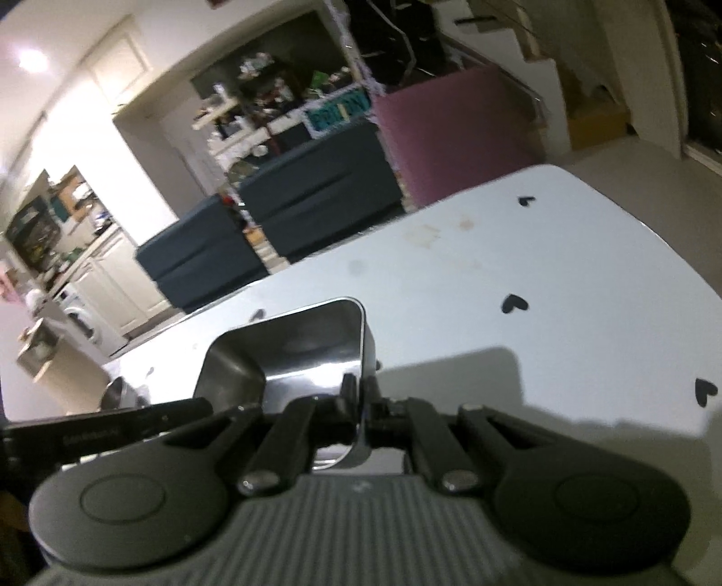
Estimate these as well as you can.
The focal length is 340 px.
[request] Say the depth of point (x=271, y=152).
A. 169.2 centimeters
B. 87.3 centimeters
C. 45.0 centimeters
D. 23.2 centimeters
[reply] A
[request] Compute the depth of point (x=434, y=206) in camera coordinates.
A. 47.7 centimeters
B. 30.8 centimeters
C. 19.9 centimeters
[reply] A
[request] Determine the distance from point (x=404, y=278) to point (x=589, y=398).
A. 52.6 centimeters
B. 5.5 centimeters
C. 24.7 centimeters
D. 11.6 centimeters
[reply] C
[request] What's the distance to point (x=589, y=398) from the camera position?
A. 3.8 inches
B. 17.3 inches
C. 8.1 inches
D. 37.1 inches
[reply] C
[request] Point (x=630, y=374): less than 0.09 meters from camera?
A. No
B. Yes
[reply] A
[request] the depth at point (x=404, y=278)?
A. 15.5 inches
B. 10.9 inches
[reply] A
